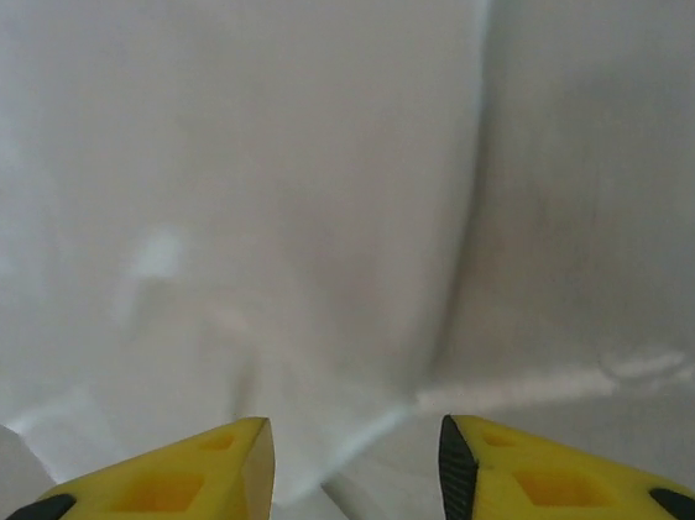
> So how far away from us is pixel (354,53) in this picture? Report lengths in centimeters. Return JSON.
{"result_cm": 13.5}
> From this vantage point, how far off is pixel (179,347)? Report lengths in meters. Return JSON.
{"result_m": 0.199}
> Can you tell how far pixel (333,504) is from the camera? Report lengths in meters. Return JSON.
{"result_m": 0.183}
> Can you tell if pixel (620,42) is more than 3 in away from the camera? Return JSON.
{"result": true}
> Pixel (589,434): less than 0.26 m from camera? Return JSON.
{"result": true}
